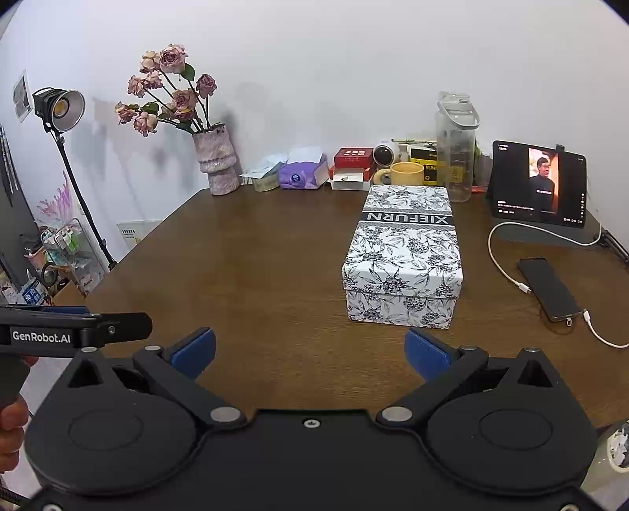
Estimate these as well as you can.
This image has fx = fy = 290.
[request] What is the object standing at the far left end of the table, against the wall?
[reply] It is a pinkish vase holding dusty-pink flowers.
[request] From the viewpoint of this shot, is the brown tabletop at (244,275) under 330 mm away? Answer yes or no.
[reply] no
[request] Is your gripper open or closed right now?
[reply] Your gripper is open, with its two blue-padded fingers spread wide apart.
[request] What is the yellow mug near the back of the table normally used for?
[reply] It is normally used for drinking beverages such as coffee or tea.
[request] Depth comparison between the surface at (242,335) and the surface at (280,37): which is farther? Use a full sentence.
[reply] Of the pair the surface at (242,335) and the surface at (280,37), the one farther out is the surface at (280,37).
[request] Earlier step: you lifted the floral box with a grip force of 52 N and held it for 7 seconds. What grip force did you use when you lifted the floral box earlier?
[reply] 52 N
